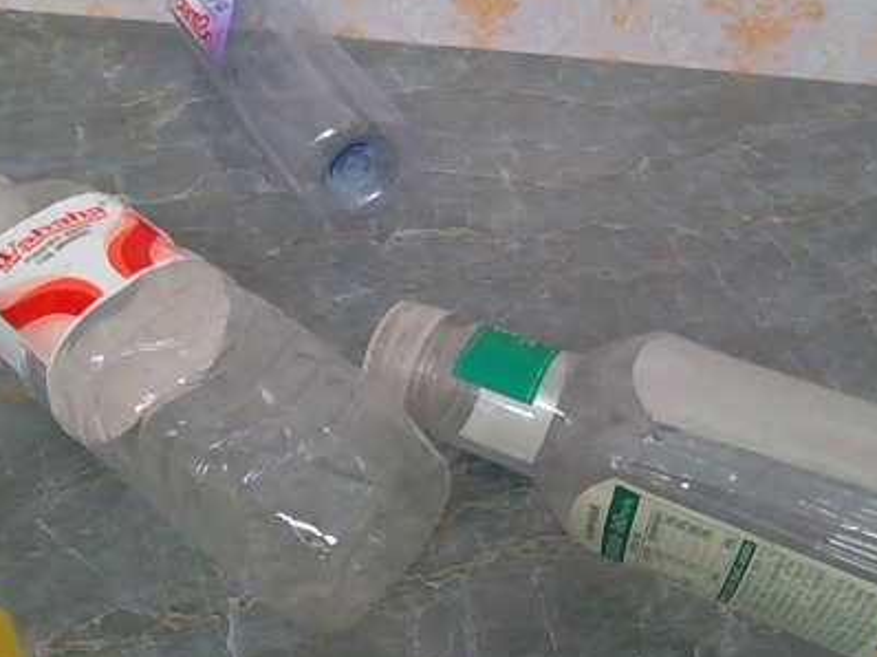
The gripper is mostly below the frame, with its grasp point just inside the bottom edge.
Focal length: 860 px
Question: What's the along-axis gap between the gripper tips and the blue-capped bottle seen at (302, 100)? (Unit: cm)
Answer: 27.9cm

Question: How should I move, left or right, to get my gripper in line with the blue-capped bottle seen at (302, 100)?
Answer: left

